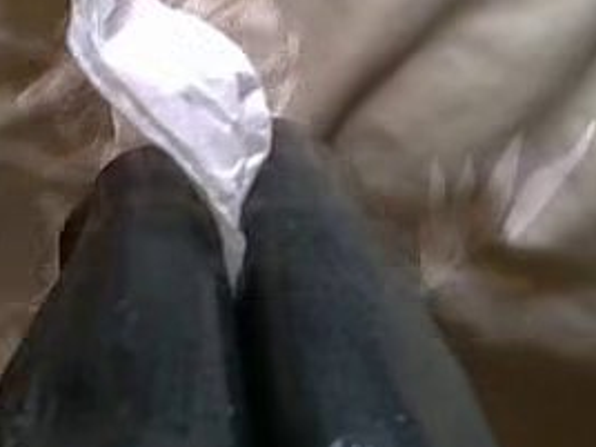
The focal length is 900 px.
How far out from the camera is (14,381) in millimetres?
60

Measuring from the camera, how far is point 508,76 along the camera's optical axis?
27.1 centimetres

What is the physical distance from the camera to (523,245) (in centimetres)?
27.3

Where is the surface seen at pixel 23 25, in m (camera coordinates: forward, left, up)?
(0.249, 0.080, 0.057)

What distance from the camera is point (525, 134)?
0.893ft

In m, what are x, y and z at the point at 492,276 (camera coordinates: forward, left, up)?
(0.278, -0.056, -0.015)

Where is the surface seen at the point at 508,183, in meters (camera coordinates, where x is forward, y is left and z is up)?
(0.272, -0.060, 0.012)

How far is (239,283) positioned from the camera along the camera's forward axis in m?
0.065

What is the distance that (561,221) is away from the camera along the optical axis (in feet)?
0.893

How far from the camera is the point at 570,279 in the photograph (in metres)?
0.279

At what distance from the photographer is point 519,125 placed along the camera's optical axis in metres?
0.272

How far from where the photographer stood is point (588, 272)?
278mm
